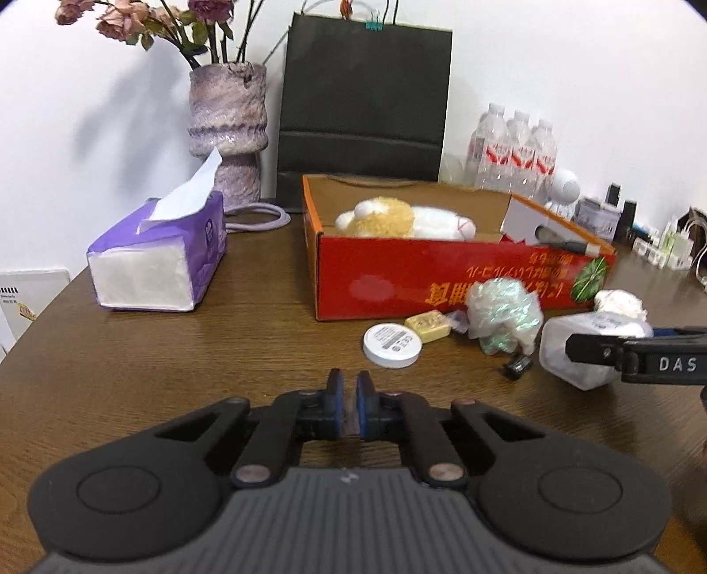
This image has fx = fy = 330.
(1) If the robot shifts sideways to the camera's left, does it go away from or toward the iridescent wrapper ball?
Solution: away from
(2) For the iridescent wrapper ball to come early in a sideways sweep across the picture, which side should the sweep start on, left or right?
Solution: right
